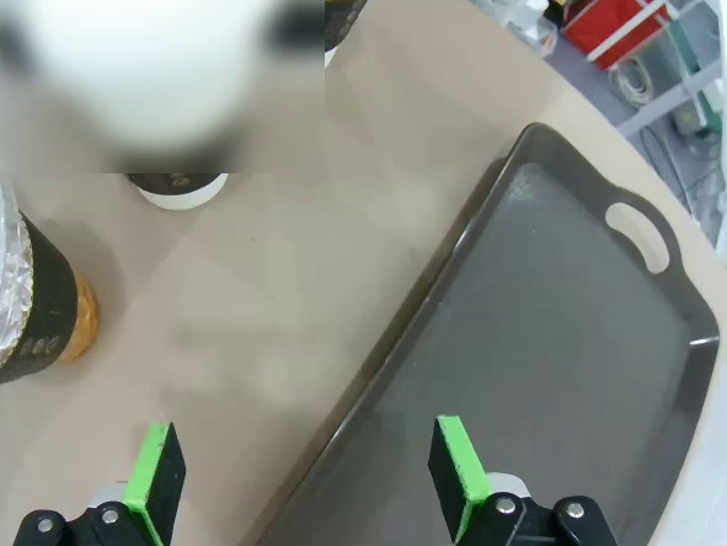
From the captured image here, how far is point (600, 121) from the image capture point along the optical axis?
0.365 m

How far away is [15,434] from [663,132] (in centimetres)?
252.8

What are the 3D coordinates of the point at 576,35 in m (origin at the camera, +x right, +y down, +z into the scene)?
(0.970, -1.094, 1.675)

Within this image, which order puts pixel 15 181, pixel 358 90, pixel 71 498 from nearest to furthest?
pixel 71 498 < pixel 15 181 < pixel 358 90

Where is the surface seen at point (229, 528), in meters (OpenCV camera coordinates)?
(-0.077, 0.146, 0.219)

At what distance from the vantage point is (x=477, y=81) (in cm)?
32.8

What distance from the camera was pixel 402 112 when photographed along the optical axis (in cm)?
30.2

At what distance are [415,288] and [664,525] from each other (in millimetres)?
349

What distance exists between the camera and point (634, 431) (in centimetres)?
30.6

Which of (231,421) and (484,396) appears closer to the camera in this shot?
(231,421)

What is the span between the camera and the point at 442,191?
0.975 feet

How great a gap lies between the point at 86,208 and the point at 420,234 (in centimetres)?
21.0

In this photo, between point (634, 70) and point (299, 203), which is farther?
point (634, 70)

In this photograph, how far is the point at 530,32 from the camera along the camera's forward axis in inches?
62.67

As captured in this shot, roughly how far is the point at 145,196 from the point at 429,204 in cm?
17.9

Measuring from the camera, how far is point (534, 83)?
348 millimetres

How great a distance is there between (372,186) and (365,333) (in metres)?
0.094

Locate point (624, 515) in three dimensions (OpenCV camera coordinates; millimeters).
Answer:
(221, 200, 289)

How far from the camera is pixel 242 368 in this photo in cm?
24.0

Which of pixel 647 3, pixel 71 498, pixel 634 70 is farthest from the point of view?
pixel 634 70

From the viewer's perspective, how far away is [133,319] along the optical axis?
228 mm

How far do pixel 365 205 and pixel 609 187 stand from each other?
19.9 centimetres

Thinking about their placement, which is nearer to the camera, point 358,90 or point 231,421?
point 231,421
